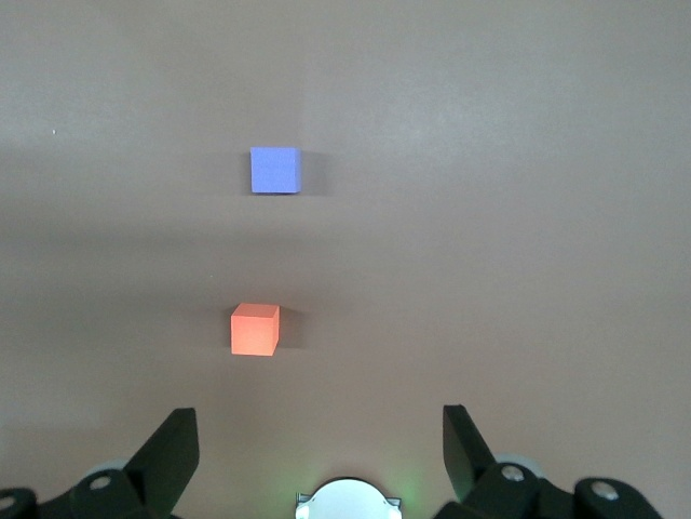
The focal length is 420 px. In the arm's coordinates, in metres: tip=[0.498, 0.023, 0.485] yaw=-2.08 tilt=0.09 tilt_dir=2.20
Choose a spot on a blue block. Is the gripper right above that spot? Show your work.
Blue block: pixel (276, 172)
Going straight down, the gripper lands at: (350, 236)
Error right in the picture ≈ -0.097 m
Error up in the picture ≈ 0.096 m
Picture right, in the arm's axes = (cos(yaw), sin(yaw)) = (cos(-2.08), sin(-2.08)) = (-0.487, -0.873)
Picture up, in the arm's axes = (-sin(yaw), cos(yaw)) = (0.873, -0.487)
Move = error right * picture right + error up * picture up = -0.097 * (-0.487, -0.873) + 0.096 * (0.873, -0.487) = (0.131, 0.038) m
Target = tip + move = (0.498, 0.023) + (0.131, 0.038) = (0.629, 0.061) m
Distance to move = sqrt(0.131^2 + 0.038^2) = 0.136 m
Lined up (within 0.02 m)? 0.136 >= 0.02, so no
